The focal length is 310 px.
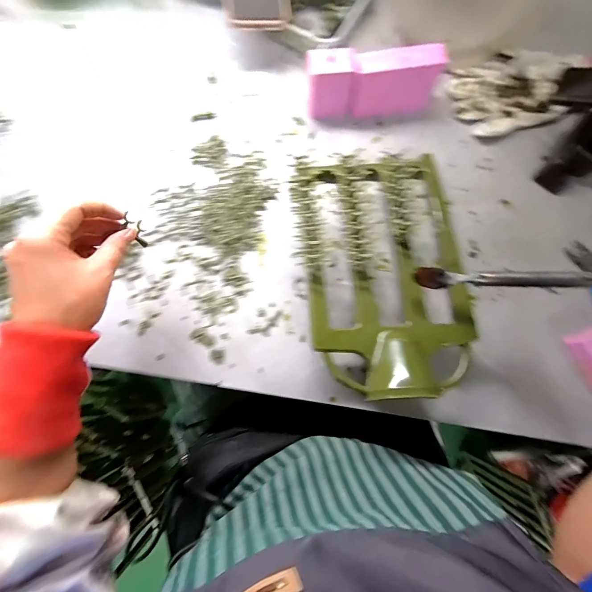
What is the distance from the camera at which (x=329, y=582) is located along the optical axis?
0.18 meters

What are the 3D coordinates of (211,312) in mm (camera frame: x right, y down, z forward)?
(-104, 20, 377)

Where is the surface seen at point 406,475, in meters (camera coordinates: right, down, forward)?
(0.106, 0.171, 0.292)

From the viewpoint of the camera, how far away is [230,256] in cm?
39.1

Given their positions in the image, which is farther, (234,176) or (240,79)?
(240,79)

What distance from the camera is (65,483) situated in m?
0.25

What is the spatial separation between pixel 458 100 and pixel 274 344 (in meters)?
0.43

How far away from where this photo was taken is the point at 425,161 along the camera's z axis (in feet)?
1.33

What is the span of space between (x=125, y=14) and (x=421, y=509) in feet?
2.51

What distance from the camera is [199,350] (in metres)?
0.37

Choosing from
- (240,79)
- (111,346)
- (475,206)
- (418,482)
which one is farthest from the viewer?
(240,79)

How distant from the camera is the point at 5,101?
0.44 m

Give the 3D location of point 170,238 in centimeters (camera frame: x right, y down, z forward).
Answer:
(-16.2, -7.4, 39.5)

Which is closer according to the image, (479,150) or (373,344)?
(373,344)

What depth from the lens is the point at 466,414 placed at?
0.35 metres

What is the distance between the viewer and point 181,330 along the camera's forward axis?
373mm

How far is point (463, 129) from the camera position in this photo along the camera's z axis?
429 millimetres

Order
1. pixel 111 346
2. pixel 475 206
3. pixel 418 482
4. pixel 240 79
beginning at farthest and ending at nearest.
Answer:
1. pixel 240 79
2. pixel 475 206
3. pixel 111 346
4. pixel 418 482

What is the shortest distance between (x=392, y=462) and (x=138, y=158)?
1.646ft

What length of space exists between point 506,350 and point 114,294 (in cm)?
48.1

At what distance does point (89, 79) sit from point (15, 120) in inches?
4.75

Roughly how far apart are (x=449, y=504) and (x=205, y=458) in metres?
0.26

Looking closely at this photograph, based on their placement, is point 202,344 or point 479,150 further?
point 479,150
